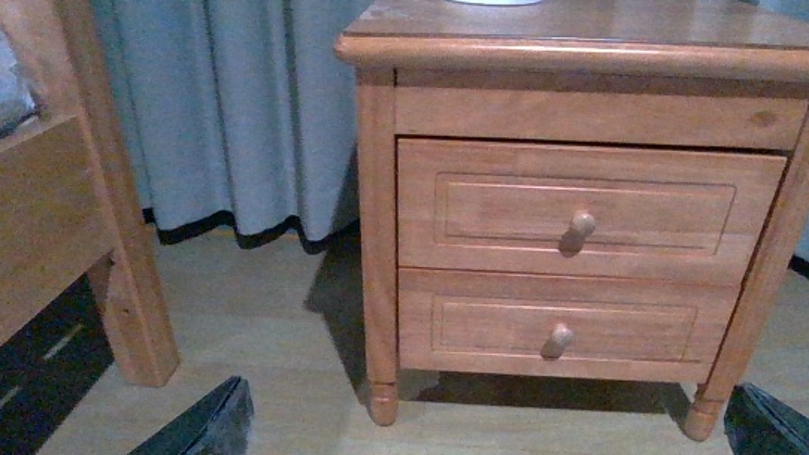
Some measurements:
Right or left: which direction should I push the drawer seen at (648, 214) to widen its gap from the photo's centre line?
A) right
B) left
A
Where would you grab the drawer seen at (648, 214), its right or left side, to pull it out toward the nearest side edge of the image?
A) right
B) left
A
